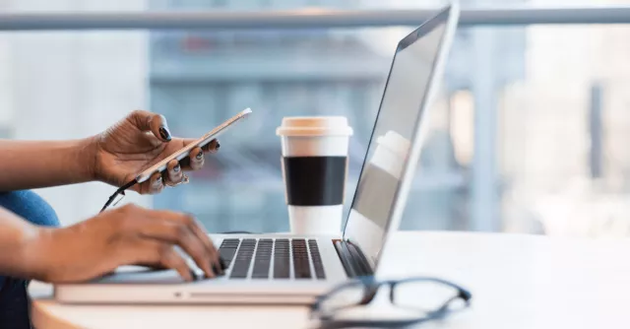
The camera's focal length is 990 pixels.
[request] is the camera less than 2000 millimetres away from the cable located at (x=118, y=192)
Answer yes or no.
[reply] Yes
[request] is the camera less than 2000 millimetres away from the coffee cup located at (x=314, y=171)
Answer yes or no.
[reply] Yes
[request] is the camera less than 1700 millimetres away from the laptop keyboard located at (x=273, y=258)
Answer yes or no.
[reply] Yes
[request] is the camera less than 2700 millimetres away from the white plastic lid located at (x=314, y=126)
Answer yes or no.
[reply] Yes
